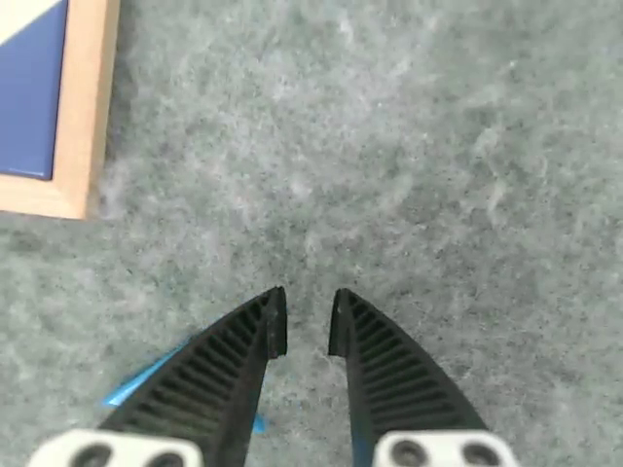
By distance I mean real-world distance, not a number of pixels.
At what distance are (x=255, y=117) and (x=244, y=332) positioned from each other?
0.211ft

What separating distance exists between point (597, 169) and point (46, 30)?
168 millimetres

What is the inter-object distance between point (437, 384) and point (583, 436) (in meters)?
0.101

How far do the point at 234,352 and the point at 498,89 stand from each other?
111 mm

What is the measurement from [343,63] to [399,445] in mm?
105

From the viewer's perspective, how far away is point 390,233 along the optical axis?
0.459 ft

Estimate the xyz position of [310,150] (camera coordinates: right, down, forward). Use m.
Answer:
(0.001, -0.024, 0.136)

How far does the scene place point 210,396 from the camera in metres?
0.088

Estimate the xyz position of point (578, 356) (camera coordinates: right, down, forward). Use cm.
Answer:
(9.1, 4.3, 14.9)

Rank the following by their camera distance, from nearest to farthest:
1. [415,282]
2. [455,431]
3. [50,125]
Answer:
[455,431] < [50,125] < [415,282]

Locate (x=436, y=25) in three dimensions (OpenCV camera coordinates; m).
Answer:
(0.039, -0.062, 0.135)

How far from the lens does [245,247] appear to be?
137mm

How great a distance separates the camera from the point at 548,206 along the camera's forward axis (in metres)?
0.143

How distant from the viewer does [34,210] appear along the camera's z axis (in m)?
0.121

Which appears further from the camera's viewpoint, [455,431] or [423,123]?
[423,123]

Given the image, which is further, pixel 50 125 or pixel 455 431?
pixel 50 125

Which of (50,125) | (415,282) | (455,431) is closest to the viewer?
(455,431)

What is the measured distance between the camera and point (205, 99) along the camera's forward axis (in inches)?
5.22

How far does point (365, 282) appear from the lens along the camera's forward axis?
0.141m

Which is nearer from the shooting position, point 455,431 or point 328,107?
point 455,431

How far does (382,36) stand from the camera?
0.440ft

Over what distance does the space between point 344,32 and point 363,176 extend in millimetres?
43

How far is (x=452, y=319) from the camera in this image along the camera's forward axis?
14.4cm
